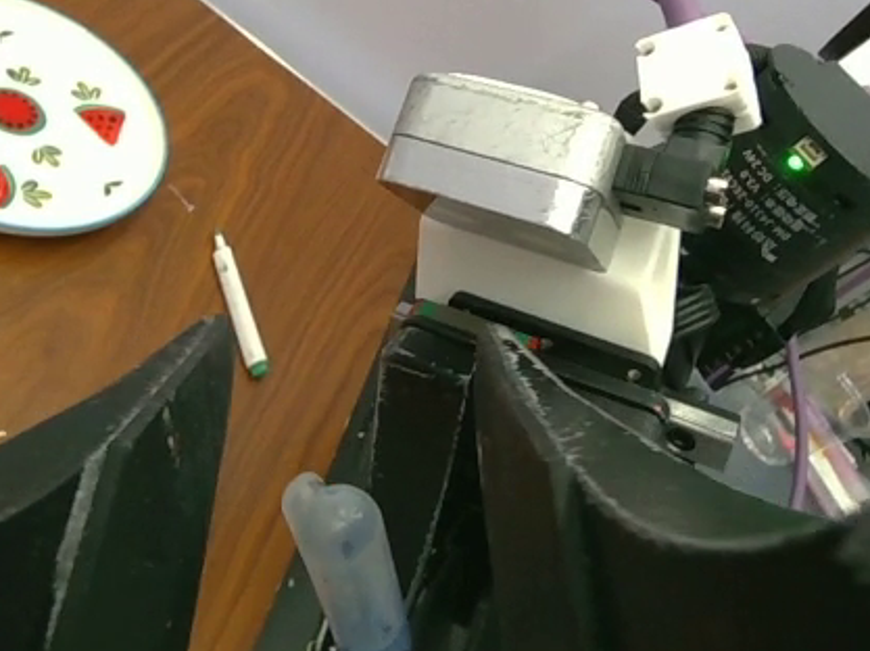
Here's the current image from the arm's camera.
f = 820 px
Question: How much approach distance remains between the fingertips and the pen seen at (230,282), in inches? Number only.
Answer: 9.3

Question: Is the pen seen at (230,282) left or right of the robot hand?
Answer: left

